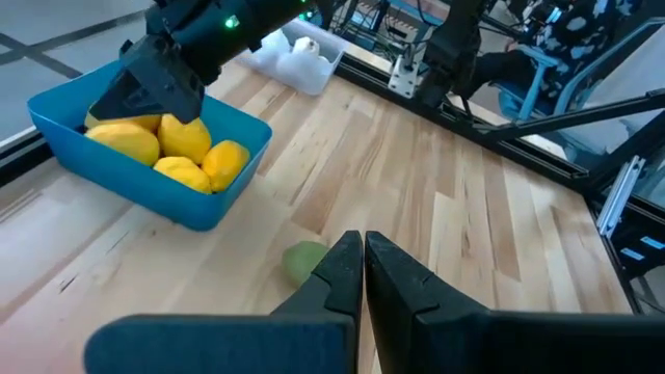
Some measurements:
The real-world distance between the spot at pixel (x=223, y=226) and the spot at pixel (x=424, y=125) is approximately 43.5 centimetres.
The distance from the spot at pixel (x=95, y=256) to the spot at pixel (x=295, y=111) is 33.1 centimetres.
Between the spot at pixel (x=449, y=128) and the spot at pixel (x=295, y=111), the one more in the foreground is the spot at pixel (x=295, y=111).
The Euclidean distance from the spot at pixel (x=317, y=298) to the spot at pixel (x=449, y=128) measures 64.7 centimetres.
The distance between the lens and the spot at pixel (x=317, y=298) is 6.3 centimetres.
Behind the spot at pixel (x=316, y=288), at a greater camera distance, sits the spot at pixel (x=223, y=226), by 27.6 centimetres.
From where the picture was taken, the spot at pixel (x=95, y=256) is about 28.1 centimetres away.
